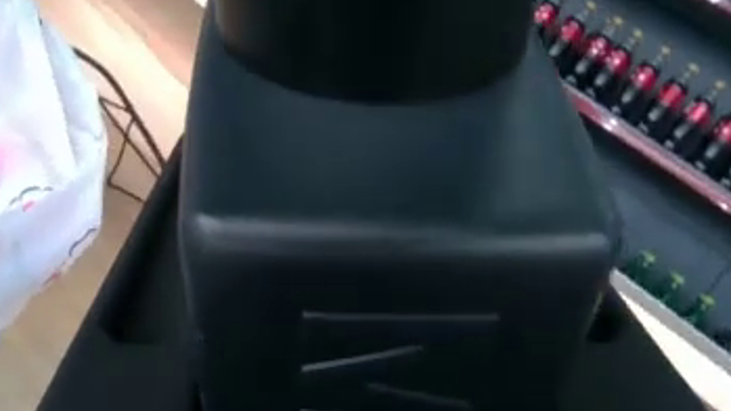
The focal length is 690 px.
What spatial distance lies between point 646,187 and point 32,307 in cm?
191.9

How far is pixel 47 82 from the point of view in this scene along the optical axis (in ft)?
1.093

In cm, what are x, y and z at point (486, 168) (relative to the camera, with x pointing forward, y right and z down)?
(6.1, 1.0, -0.3)

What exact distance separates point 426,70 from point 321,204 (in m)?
0.018

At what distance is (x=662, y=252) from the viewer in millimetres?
1957

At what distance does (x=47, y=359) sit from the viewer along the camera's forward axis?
323mm

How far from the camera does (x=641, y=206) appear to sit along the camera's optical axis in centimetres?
199.4

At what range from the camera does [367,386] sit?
0.067m

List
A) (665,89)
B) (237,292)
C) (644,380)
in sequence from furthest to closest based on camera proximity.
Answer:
(665,89) → (644,380) → (237,292)

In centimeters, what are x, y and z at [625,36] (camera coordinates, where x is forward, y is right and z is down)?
(208.5, 76.3, -50.4)

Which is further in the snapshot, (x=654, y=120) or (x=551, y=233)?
(x=654, y=120)

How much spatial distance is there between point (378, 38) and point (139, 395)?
0.149ft

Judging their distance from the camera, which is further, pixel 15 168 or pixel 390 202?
pixel 15 168

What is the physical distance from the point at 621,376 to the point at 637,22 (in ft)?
7.275

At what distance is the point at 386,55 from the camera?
0.206ft

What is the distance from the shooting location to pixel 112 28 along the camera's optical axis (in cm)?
64.5

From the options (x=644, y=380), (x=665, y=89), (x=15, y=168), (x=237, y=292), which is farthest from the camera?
(x=665, y=89)

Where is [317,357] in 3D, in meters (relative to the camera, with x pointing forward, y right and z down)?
(0.063, -0.005, 0.014)

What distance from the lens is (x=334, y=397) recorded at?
6.7 cm

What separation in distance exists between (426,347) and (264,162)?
0.022 meters

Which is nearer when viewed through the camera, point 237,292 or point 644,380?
point 237,292

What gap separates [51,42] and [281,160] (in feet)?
1.117

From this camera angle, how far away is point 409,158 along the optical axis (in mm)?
61
